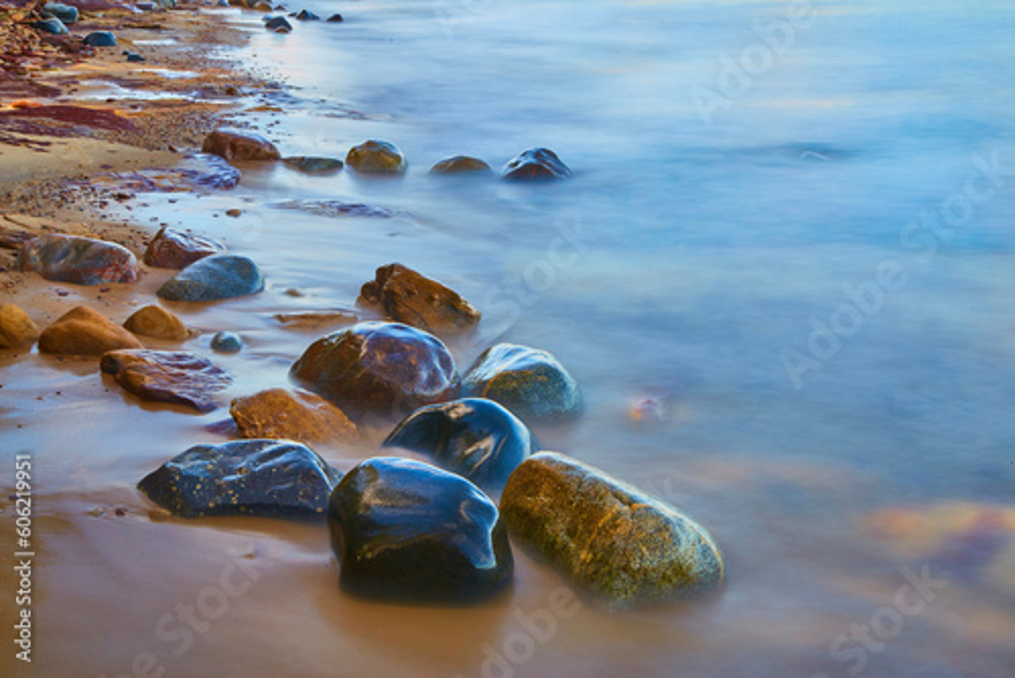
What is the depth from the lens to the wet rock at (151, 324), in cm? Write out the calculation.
Edge pixels: (123, 324), (188, 334)
Physical size parallel to the image plane ≈ 25.6 cm
Size in pixels = √((188 - 123)² + (334 - 324)²) = 66 px
Focal length ≈ 990 px
Depth = focal length × physical size / size in pixels = 990 × 25.6 / 66 = 384.0 cm
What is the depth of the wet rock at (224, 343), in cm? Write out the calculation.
Edge pixels: (210, 342), (243, 342)
Physical size parallel to the image plane ≈ 12.9 cm
Size in pixels = 243 - 210 = 33 px
Depth = focal length × physical size / size in pixels = 990 × 12.9 / 33 = 387.0 cm
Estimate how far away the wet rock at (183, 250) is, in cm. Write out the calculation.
Edge pixels: (156, 233), (224, 250)
Physical size parallel to the image plane ≈ 33.6 cm
Size in pixels = √((224 - 156)² + (250 - 233)²) = 70 px
Depth = focal length × physical size / size in pixels = 990 × 33.6 / 70 = 475.2 cm
